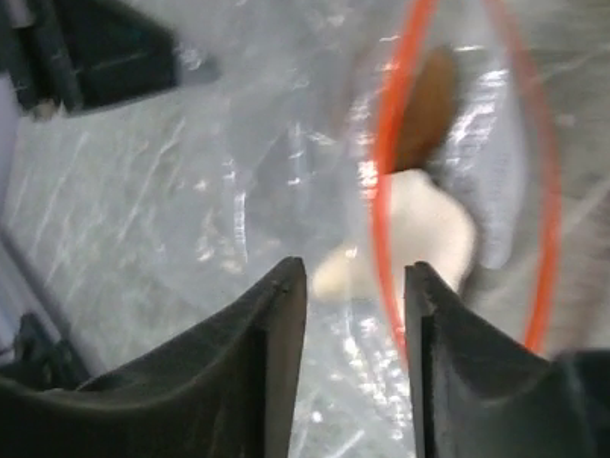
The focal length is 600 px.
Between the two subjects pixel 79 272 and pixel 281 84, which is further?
pixel 79 272

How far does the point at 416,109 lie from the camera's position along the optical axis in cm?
29.4

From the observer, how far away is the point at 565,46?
25.0 centimetres

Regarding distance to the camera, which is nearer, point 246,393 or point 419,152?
point 246,393

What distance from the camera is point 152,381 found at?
78mm

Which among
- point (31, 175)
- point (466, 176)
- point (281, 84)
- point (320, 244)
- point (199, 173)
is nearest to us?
point (466, 176)

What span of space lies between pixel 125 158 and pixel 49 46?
0.26m

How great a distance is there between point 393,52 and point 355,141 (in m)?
0.06

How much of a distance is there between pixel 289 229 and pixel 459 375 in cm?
31.6

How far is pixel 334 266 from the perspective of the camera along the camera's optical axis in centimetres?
35.7

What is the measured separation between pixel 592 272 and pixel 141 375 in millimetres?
215

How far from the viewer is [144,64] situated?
0.33m

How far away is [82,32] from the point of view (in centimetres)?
31.1

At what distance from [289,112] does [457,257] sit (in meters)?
0.16

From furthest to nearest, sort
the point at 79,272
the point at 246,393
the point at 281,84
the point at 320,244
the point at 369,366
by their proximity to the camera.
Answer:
the point at 79,272, the point at 281,84, the point at 320,244, the point at 369,366, the point at 246,393

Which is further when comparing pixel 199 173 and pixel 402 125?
pixel 199 173

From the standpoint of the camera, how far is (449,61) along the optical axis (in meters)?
0.30

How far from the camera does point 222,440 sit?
6.6 centimetres

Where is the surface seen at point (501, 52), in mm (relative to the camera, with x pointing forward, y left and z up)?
(275, -94, 85)

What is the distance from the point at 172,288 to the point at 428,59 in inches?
11.34

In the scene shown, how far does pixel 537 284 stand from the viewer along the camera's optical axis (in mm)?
261

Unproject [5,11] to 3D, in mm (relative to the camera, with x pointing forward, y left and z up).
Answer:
(288, 138, 101)

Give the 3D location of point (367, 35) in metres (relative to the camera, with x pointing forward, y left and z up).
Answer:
(0.339, -0.037, 0.112)
